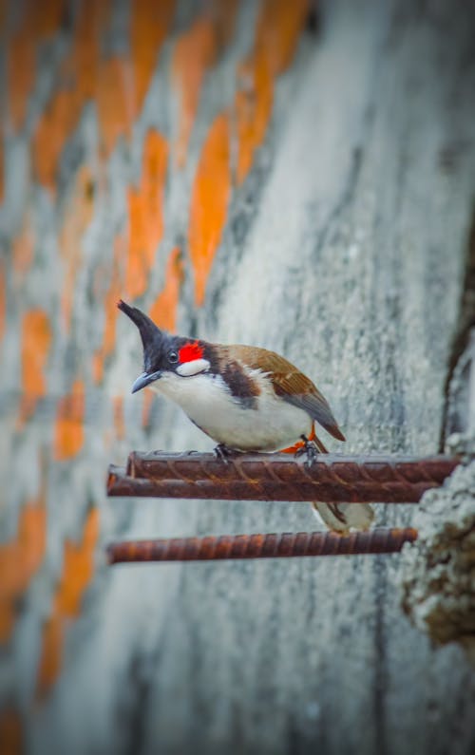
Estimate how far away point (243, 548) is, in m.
5.751
